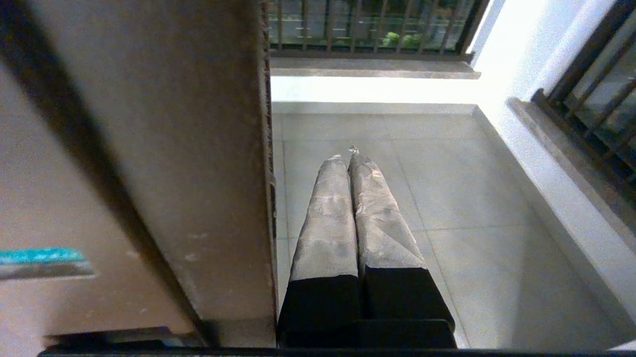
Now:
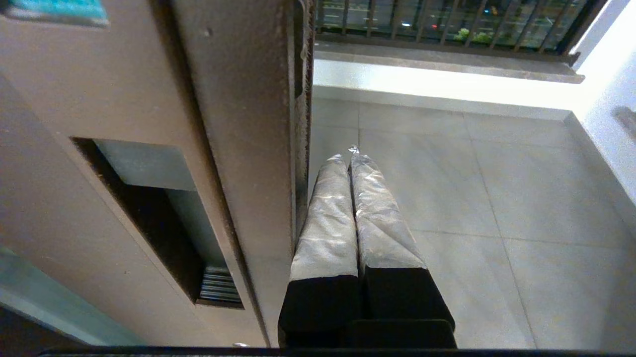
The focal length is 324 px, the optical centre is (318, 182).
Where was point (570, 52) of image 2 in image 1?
[467, 51]
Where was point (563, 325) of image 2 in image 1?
[485, 303]
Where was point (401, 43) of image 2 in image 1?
[316, 54]
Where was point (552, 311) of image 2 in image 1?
[474, 293]
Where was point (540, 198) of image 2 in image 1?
[457, 188]
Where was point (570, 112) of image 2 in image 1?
[475, 105]
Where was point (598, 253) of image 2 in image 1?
[509, 231]
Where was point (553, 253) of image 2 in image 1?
[472, 237]
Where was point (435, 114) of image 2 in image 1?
[356, 119]
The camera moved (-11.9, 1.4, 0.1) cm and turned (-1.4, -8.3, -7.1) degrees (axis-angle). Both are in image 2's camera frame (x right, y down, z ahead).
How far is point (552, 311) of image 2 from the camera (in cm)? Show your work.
Match in image 1: (474, 293)
Lens distortion: small
With the camera's turn undone = (474, 293) rotated by (1.4, 8.3, 7.1) degrees = (518, 316)
Parallax in x = 518 - 552 = -34 px
Pixels from centre = 518 - 318 = 200 px
Depth = (focal length × move right - pixels from centre × move ahead) / parallax = (324 × (-11.9) - 200 × 0.1) / (-34) = (-3855.6 - 20) / (-34) = -3875.6 / (-34) = 114.0 cm
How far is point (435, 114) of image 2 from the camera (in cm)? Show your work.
Match in image 1: (356, 119)
Lens distortion: small
With the camera's turn undone = (356, 119) rotated by (1.4, 8.3, 7.1) degrees = (413, 117)
Parallax in x = 413 - 435 = -22 px
Pixels from centre = 413 - 318 = 95 px
Depth = (focal length × move right - pixels from centre × move ahead) / parallax = (324 × (-11.9) - 95 × 0.1) / (-22) = (-3855.6 - 9.5) / (-22) = -3865.1 / (-22) = 175.7 cm
